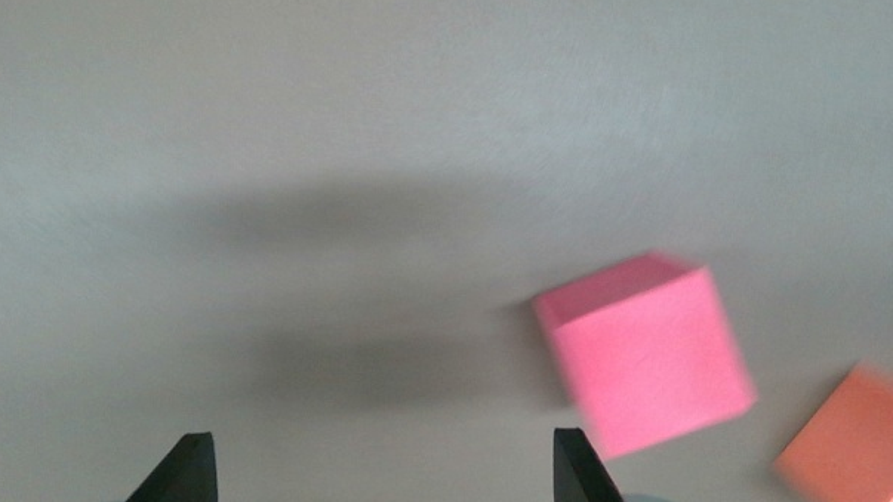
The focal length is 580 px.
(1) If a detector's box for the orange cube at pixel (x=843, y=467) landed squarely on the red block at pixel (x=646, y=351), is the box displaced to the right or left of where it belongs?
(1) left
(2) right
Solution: (1)
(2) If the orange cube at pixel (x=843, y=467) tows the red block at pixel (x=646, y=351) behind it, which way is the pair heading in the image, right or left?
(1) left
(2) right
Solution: (2)
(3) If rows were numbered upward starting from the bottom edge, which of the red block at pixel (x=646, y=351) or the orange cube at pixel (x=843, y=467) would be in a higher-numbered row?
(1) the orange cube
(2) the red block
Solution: (2)
